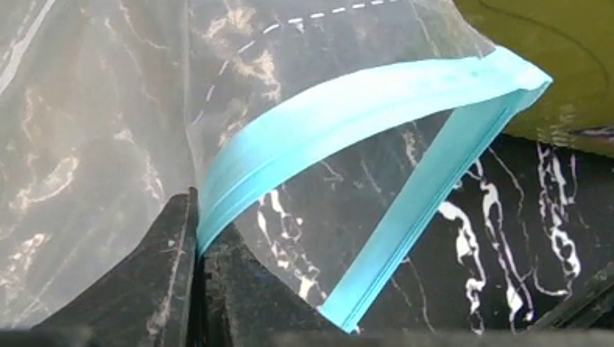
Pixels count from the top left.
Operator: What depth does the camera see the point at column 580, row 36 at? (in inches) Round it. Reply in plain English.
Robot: The depth of the point at column 580, row 36 is 15in.
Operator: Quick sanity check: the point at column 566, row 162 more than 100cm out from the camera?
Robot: no
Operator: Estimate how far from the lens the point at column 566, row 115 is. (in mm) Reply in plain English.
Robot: From the viewpoint of this photo, the point at column 566, row 115 is 447mm away.
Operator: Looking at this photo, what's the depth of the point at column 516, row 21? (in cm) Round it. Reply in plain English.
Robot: The range from the camera to the point at column 516, row 21 is 42cm.
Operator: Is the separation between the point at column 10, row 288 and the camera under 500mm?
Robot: yes
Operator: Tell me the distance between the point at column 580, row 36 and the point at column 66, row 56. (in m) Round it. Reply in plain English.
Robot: The distance separating the point at column 580, row 36 and the point at column 66, row 56 is roughly 0.28m.
